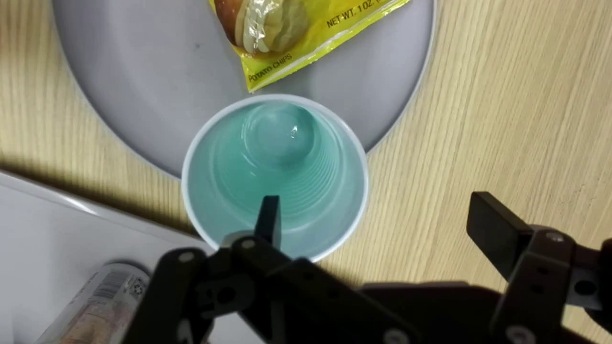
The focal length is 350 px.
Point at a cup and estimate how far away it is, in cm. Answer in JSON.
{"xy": [287, 186], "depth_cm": 25.9}
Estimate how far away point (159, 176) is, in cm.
29.2
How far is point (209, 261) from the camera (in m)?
0.113
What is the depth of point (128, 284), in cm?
28.9
